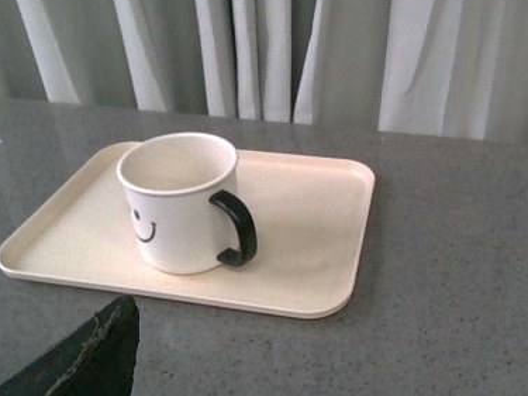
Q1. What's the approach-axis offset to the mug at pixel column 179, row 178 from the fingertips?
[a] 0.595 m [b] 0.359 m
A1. b

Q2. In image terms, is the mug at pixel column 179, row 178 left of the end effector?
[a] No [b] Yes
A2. b

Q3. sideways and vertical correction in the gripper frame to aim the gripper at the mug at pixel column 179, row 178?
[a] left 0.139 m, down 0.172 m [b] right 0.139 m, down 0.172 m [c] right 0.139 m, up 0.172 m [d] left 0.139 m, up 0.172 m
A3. a

